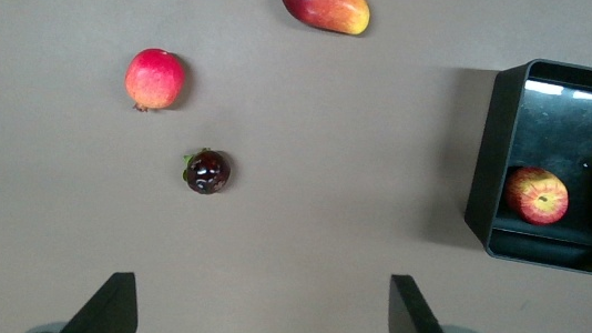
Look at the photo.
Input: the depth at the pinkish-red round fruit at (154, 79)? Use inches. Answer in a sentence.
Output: From where the picture was taken, the pinkish-red round fruit at (154, 79) is about 21.5 inches away.
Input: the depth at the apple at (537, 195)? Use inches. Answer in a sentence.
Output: From where the picture was taken, the apple at (537, 195) is about 21.3 inches away.
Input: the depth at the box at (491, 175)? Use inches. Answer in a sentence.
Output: From where the picture was taken, the box at (491, 175) is about 21.4 inches away.
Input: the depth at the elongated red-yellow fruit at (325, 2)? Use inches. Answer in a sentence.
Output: From where the picture was taken, the elongated red-yellow fruit at (325, 2) is about 21.1 inches away.
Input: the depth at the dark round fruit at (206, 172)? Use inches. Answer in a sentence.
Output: From where the picture was taken, the dark round fruit at (206, 172) is about 22.6 inches away.
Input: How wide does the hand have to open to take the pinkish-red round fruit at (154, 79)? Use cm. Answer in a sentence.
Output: Measured across, the pinkish-red round fruit at (154, 79) comes to 7.0 centimeters.
